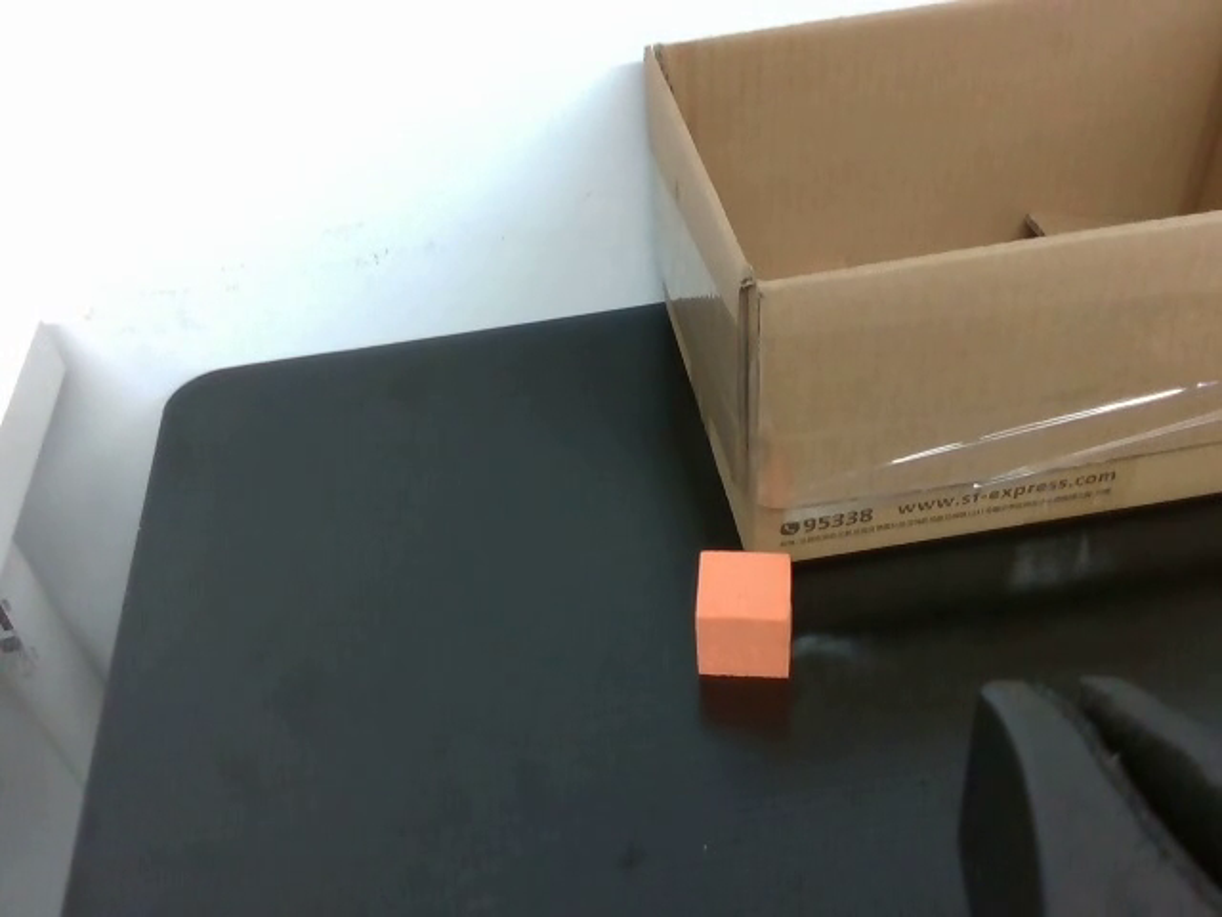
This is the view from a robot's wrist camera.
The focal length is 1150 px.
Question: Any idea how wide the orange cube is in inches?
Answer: ~1.5 inches

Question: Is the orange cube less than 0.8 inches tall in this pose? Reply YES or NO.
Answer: NO

